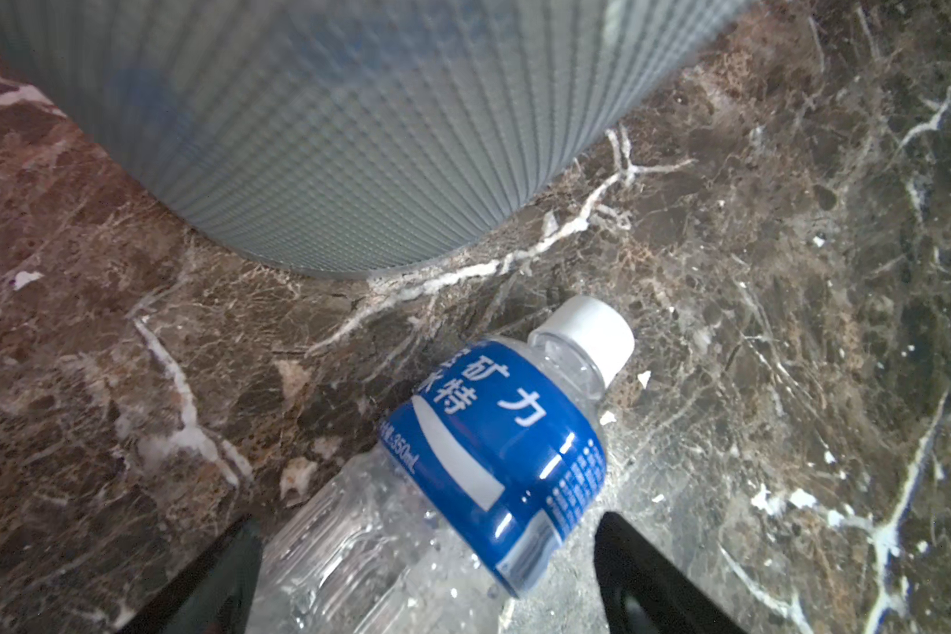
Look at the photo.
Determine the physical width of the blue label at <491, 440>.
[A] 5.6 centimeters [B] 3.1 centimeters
[A] 5.6 centimeters
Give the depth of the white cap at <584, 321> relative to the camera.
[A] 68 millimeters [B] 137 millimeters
[B] 137 millimeters
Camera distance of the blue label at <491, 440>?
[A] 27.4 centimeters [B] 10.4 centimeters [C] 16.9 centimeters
[B] 10.4 centimeters
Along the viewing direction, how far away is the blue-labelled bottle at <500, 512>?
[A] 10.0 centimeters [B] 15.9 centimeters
[A] 10.0 centimeters
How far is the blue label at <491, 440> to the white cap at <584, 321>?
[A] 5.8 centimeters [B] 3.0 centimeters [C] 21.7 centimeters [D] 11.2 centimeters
[A] 5.8 centimeters
